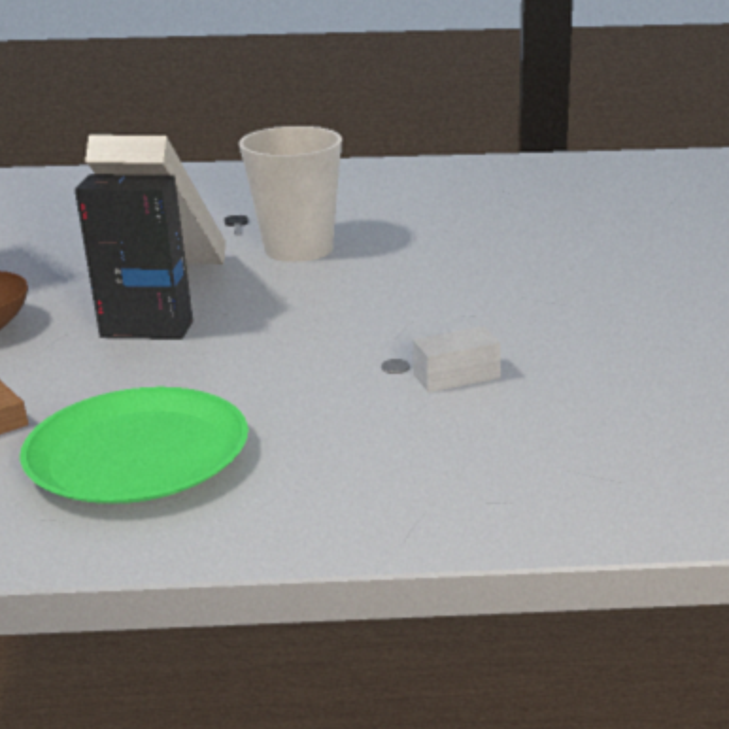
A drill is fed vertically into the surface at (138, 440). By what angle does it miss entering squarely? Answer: Roughly 0°
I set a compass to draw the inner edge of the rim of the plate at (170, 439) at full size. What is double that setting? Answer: Roughly 13.0 cm
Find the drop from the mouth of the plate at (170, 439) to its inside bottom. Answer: Roughly 1.0 cm
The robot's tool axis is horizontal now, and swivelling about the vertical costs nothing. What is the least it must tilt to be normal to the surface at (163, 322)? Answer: Roughly 0°
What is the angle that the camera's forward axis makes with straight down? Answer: Roughly 63°
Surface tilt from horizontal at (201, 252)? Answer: Roughly 45°
